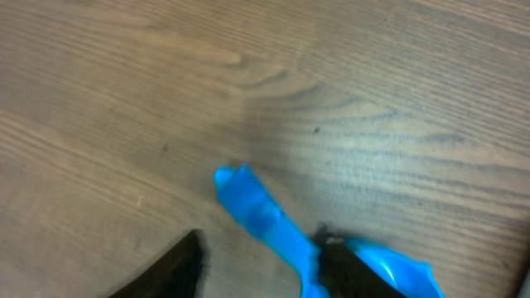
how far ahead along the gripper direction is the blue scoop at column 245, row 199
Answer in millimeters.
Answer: 103
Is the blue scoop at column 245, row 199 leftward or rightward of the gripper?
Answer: left
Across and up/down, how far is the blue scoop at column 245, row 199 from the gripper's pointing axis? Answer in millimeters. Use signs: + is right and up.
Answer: -15, -57
